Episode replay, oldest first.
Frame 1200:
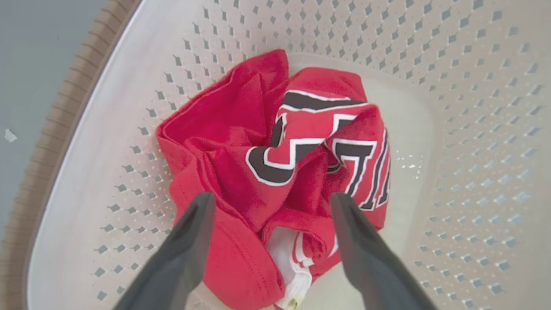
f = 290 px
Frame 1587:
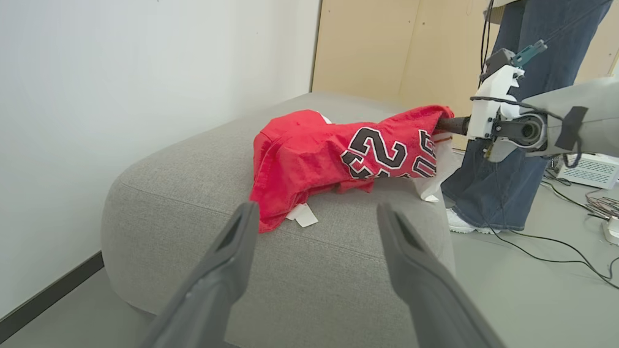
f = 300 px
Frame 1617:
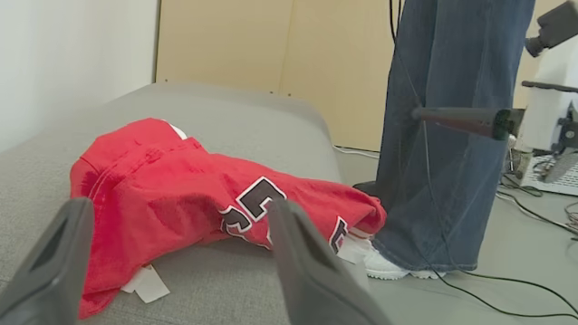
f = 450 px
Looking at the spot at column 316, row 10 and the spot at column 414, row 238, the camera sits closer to the spot at column 414, row 238.
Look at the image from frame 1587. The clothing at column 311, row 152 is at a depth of 40 cm.
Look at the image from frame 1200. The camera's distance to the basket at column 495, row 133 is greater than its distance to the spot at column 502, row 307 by 5 cm.
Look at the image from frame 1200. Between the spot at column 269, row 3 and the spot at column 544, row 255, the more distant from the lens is the spot at column 269, row 3.
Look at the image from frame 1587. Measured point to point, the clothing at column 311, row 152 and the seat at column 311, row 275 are 16 cm apart.
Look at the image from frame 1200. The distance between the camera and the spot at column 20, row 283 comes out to 12 cm.
